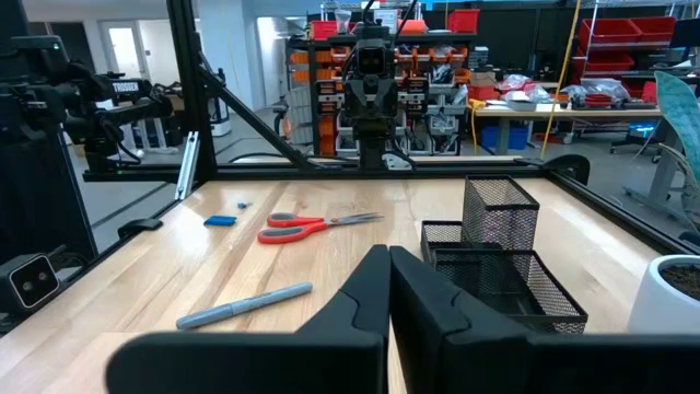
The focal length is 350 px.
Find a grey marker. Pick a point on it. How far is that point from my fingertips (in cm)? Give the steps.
Where the fingertips would meet: pixel (386, 259), depth ~ 10.9 cm
Grey marker: pixel (224, 311), depth ~ 34.8 cm
Forward = object depth - fingertip depth = 34.8 - 10.9 = 23.9 cm
Right of the fingertips ~ -13.7 cm
Down from the fingertips ~ 9.3 cm
Total distance = sqrt(forward**2 + right**2 + down**2) = sqrt(23.9**2 + (-13.7)**2 + 9.3**2) = 29.1 cm
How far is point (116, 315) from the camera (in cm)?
35.5
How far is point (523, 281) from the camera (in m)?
0.366
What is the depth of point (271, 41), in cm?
517.9
